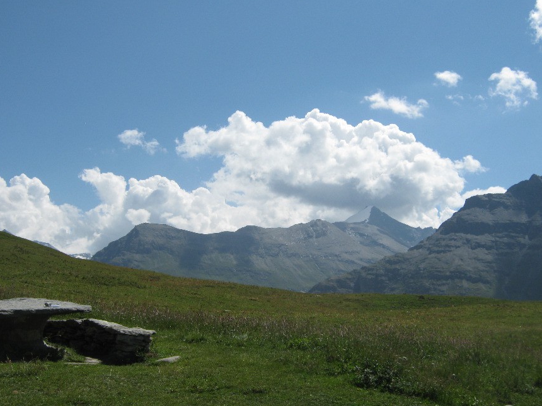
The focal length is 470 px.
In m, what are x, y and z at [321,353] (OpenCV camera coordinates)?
(2.05, 6.10, 18.78)

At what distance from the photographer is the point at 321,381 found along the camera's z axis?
15.2 metres

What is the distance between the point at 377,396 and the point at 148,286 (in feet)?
136

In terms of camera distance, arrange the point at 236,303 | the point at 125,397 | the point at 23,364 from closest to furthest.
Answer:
the point at 125,397 < the point at 23,364 < the point at 236,303

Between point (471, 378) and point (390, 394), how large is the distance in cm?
410

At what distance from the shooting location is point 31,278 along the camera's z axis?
43.6m

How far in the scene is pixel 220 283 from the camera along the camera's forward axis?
216 ft

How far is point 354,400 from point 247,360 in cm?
567

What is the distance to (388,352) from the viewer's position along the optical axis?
17739mm

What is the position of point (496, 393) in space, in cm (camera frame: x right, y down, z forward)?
(764, 645, 1569)

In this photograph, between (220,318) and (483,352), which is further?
(220,318)

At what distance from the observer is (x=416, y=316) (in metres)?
46.8

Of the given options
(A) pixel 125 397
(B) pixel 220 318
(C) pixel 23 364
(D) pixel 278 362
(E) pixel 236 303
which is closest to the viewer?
(A) pixel 125 397

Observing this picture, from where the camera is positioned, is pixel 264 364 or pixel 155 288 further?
pixel 155 288

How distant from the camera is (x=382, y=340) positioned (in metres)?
21.0

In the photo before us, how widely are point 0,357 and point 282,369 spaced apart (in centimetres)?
1013

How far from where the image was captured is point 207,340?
21.9 m

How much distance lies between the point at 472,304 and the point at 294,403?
54880mm

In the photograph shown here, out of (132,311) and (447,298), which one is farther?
(447,298)

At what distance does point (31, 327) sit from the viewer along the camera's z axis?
58.4 ft

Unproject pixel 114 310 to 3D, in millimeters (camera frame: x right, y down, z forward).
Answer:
(-9280, 6406, 27557)

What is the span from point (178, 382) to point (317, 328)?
12.3m

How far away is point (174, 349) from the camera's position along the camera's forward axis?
1998 centimetres
